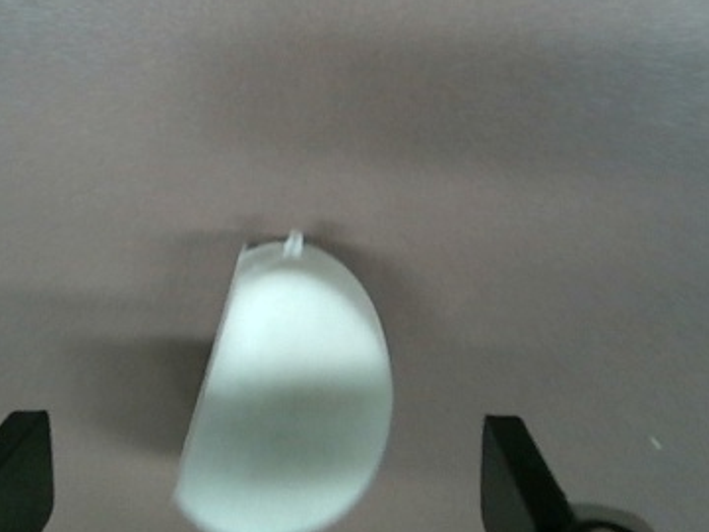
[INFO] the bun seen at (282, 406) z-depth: 16.6 centimeters.
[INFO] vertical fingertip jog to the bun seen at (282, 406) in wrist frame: Up 1.2 centimeters.
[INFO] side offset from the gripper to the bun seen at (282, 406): Right 0.4 centimeters.
